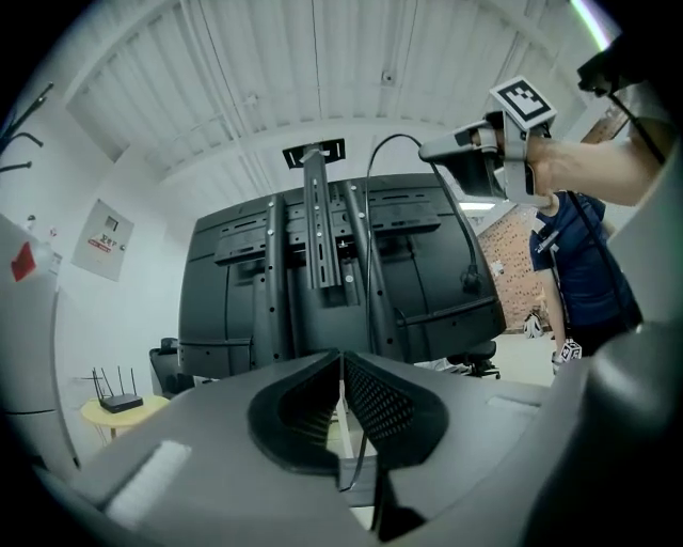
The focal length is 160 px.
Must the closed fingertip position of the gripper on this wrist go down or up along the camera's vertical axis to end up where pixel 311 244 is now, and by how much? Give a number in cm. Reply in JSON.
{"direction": "up", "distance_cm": 12.8}

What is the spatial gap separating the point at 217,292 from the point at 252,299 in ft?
0.500

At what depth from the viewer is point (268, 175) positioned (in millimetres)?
1704

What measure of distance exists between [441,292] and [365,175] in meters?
2.064

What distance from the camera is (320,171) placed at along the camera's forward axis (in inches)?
18.58

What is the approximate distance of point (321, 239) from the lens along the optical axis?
1.288 feet

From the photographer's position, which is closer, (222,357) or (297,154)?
(222,357)

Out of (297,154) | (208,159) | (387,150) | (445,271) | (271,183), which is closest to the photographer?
(445,271)

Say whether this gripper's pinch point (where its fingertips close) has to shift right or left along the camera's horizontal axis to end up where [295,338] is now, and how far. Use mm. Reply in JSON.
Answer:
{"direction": "left", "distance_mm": 121}

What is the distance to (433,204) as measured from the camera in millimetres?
510

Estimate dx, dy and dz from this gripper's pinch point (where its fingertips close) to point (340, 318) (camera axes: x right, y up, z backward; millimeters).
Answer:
(-7, -56, -276)

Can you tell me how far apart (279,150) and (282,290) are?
183.8 cm

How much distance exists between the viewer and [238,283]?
1.537 feet

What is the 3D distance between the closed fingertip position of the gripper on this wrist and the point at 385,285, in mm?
211

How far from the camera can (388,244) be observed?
0.475m

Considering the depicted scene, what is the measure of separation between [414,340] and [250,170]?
2.185 m

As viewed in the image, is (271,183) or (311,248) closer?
(311,248)

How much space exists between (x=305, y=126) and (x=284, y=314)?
171.4cm

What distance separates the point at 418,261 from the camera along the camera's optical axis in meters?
0.450

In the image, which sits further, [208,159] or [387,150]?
[387,150]

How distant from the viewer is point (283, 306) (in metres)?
0.313

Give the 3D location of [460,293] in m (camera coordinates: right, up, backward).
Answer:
(0.351, -0.056, -0.408)

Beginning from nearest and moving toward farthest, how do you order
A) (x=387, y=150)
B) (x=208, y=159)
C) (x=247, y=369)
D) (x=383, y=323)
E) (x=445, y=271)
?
(x=383, y=323), (x=247, y=369), (x=445, y=271), (x=208, y=159), (x=387, y=150)

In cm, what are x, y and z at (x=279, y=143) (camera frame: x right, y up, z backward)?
(-58.3, 123.9, -122.6)

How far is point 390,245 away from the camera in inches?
18.62

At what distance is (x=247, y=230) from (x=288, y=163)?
1.316 ft

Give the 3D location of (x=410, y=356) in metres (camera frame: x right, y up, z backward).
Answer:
(0.173, -0.204, -0.357)
